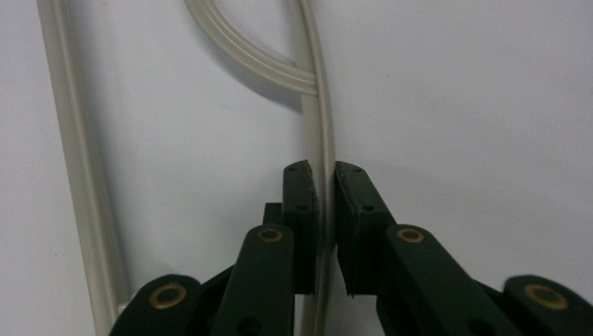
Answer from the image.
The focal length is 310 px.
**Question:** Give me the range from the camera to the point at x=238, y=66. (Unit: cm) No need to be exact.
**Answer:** about 12 centimetres

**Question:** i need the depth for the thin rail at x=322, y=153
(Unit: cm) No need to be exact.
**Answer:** about 9 centimetres

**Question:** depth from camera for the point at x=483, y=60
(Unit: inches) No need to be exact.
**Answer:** about 5 inches

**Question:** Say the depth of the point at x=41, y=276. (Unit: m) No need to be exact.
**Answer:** about 0.11 metres

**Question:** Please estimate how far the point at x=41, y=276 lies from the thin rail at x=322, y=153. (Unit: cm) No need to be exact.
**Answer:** about 11 centimetres

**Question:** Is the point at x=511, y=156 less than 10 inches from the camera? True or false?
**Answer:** true

